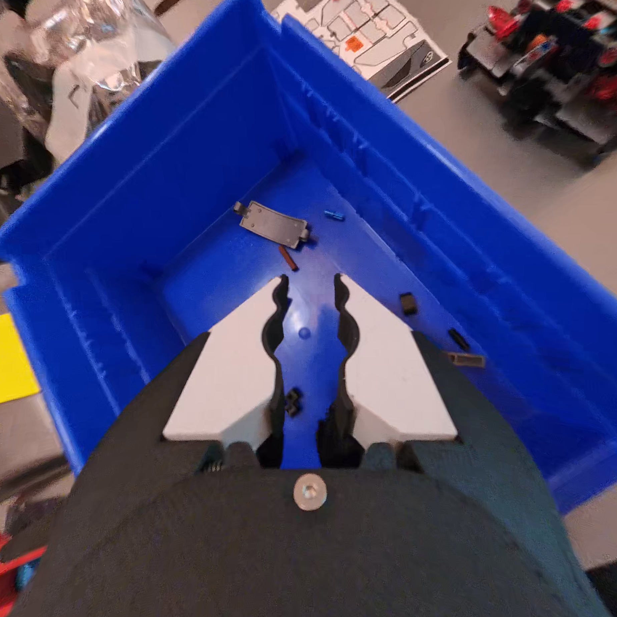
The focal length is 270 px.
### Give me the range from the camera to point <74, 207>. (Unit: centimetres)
~17.1 cm.

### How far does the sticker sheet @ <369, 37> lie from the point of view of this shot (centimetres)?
~22.6 cm.

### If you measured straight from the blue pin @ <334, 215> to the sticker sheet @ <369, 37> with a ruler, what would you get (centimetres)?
~16.2 cm.

